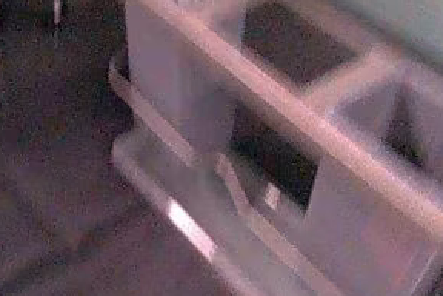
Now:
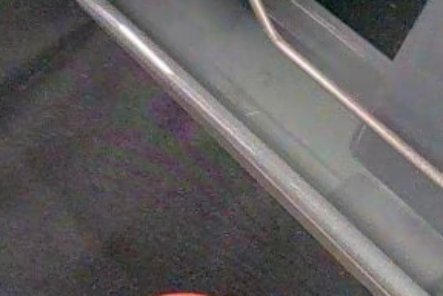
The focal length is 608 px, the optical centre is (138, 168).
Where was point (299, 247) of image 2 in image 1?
out of view
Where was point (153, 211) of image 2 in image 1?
out of view
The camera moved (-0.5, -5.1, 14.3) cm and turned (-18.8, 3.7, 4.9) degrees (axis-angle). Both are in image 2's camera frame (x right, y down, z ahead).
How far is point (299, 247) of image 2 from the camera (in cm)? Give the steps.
In image 1: out of view, so can't triangulate
Estimated depth ≈ 22.1 cm
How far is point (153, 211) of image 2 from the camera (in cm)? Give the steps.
In image 1: out of view, so can't triangulate
Estimated depth ≈ 23.0 cm
